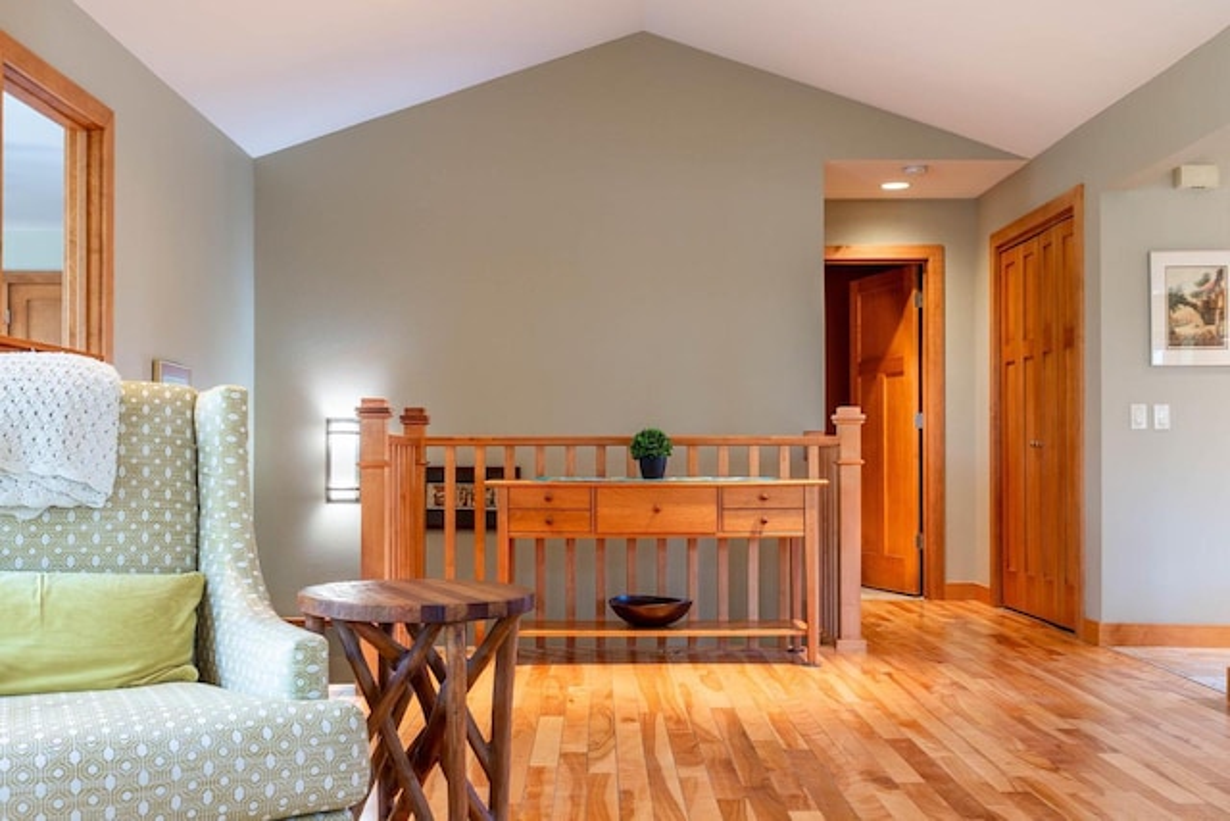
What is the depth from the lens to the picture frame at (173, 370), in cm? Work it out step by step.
Edge pixels: (151, 370), (191, 374)
Actual span across the line of sight ≈ 17.0 cm
Span in pixels = √((191 - 151)² + (374 - 370)²) = 40 px
Focal length ≈ 1130 px
Distance from the camera = focal length × actual span / span in pixels = 1130 × 17.0 / 40 = 480.2 cm
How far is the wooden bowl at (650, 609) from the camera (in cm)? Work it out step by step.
Edge pixels: (608, 604), (692, 604)
Actual span across the line of sight ≈ 36.3 cm
Span in pixels = 692 - 608 = 84 px
Distance from the camera = focal length × actual span / span in pixels = 1130 × 36.3 / 84 = 488.3 cm
